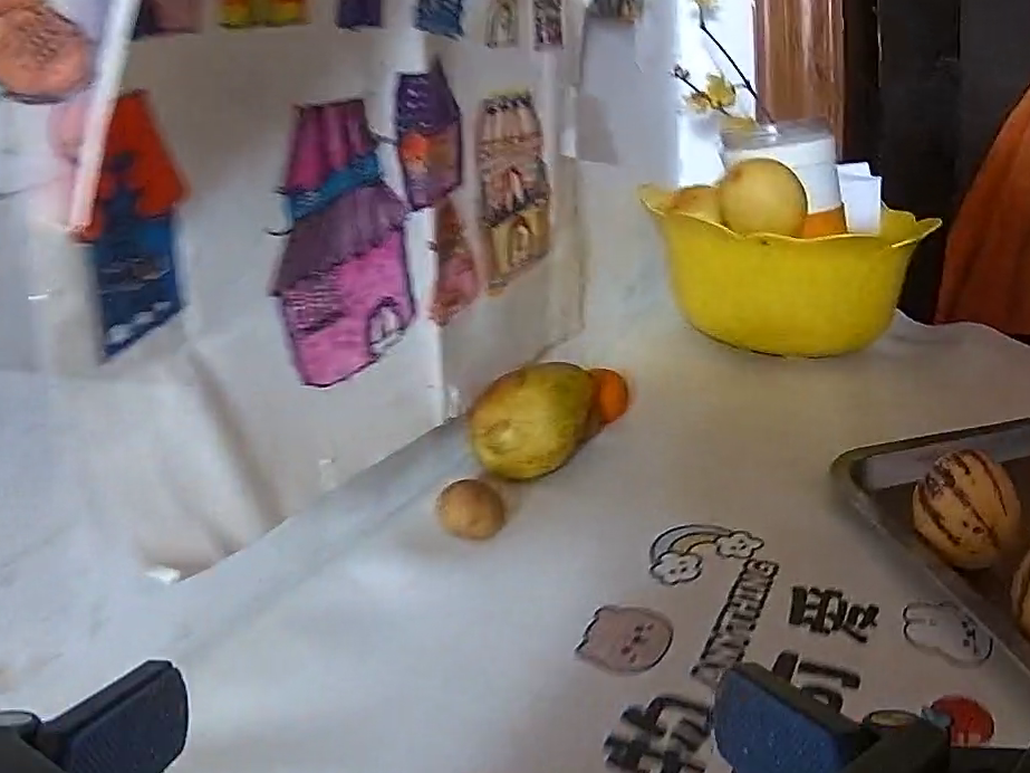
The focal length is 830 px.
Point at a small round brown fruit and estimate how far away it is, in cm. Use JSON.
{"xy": [472, 507], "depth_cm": 35.4}
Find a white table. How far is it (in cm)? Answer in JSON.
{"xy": [333, 677], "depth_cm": 28.3}
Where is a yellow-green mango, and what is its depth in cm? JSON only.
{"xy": [531, 422], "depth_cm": 38.4}
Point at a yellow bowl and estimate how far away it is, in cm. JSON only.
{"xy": [790, 290], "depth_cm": 48.4}
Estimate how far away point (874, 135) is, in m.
0.740
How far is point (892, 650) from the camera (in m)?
0.272
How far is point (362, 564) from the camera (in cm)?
34.6
